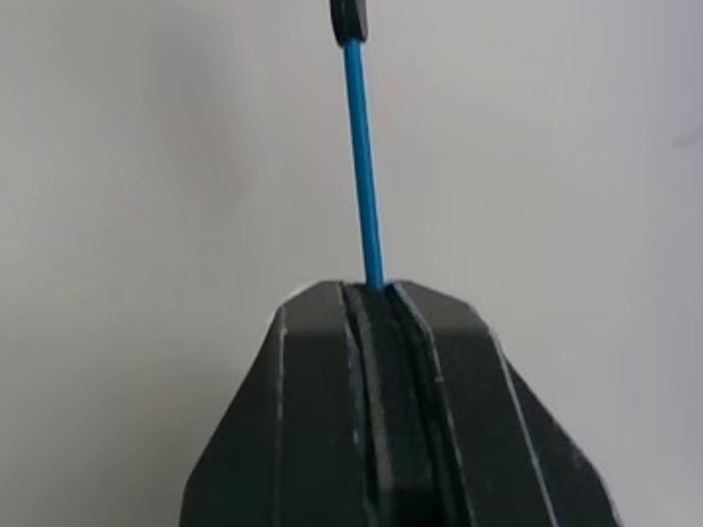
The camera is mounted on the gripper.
In terms of distance to the camera, between point 349,294 and point 426,492 the larger belongs to point 349,294.
Point 307,343 is at a depth of 7.0 centimeters.
Going straight from point 349,294 to point 307,343 covers 1.2 centimeters.
The distance from the camera to point 462,333 is 7.2 centimeters.
The distance between the lens and point 399,310 is 7.9 centimeters.
Measured from the camera, point 434,363 is 6.8 centimeters away.
The distance between the camera and point 290,310 comes out to 7.6 centimeters.
